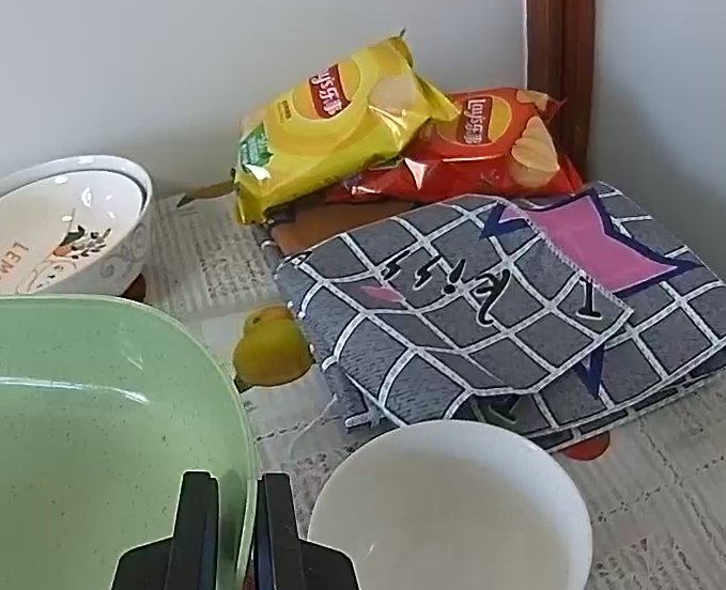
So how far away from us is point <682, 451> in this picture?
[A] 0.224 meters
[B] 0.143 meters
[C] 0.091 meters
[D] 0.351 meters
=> [D] 0.351 meters
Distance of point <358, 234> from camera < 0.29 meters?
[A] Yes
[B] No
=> [B] No
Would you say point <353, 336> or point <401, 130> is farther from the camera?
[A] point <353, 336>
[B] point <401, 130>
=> [B] point <401, 130>
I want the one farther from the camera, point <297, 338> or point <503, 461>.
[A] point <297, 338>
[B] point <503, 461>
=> [A] point <297, 338>
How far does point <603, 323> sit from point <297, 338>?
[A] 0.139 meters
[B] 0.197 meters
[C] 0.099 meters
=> [B] 0.197 meters
